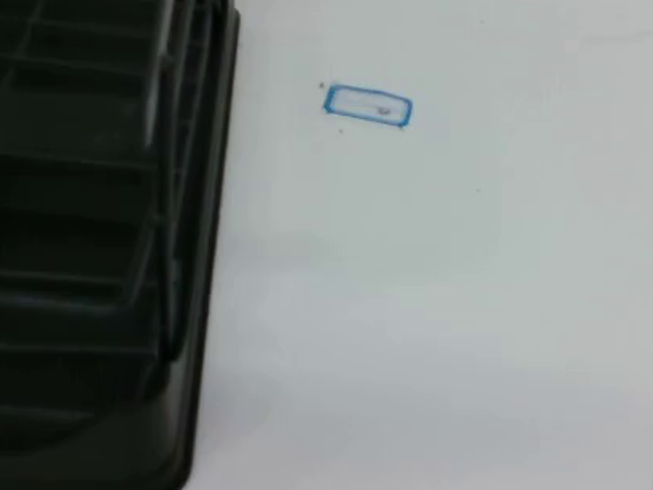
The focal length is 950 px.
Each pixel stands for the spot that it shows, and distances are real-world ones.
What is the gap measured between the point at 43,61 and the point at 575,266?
212 millimetres

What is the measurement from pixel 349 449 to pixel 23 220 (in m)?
0.13

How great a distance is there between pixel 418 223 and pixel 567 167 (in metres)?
0.08

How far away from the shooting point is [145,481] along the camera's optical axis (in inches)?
9.64

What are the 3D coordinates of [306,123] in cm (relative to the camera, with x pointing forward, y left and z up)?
(41.3, 0.9, 5.3)

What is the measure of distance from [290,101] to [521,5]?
163 mm

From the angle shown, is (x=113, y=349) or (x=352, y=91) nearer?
(x=113, y=349)

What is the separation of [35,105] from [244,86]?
0.25 metres

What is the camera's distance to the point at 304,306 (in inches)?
12.74

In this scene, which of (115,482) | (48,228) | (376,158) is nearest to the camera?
(115,482)

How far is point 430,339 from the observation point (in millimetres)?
318

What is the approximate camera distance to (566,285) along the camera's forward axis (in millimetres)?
349

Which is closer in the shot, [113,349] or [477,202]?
[113,349]

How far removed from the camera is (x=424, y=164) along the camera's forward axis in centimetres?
39.9

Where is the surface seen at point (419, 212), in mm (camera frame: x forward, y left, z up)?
(374, -36, 13)

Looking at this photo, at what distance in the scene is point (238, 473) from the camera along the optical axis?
0.27m

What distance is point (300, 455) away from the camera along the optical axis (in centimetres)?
27.3

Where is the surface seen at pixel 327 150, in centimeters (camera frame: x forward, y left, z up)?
(39.9, 0.0, 4.0)

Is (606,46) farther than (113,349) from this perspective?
Yes

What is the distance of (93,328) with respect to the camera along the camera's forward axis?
0.824 feet

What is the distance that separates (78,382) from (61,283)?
0.06 meters

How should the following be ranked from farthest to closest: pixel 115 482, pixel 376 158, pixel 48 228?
1. pixel 376 158
2. pixel 48 228
3. pixel 115 482

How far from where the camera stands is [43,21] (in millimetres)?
377
